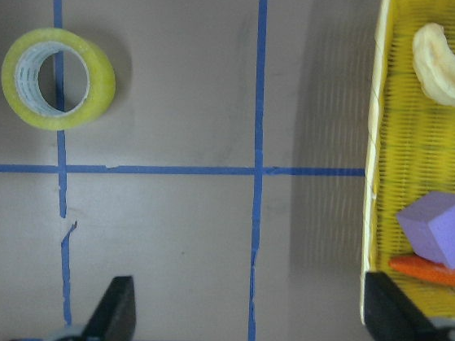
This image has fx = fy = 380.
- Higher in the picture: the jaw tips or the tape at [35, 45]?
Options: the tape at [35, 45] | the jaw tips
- the tape at [35, 45]
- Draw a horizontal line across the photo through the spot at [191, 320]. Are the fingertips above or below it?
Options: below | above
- above
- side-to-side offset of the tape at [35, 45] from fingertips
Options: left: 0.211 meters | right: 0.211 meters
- left: 0.211 meters
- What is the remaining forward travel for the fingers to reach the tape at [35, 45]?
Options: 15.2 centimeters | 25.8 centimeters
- 25.8 centimeters
